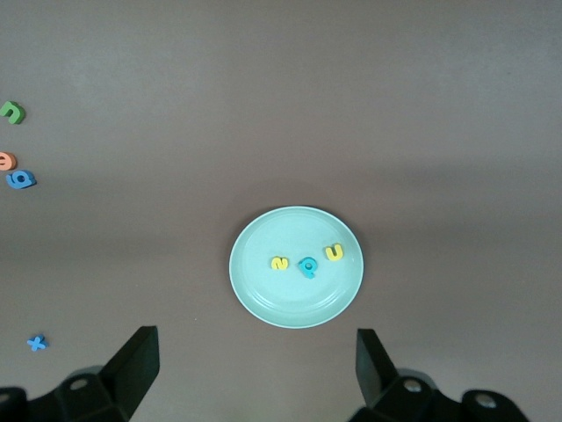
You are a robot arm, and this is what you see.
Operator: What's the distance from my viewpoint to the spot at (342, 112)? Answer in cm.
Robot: 46.5 cm
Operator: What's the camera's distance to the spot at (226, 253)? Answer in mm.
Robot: 524 mm
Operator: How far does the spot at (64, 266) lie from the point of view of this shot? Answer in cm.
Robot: 53.2 cm
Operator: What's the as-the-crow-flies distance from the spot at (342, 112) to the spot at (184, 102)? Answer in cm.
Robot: 21.5 cm
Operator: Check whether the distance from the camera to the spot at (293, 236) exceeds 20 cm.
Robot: yes
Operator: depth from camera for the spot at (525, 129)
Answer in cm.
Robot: 47.1 cm
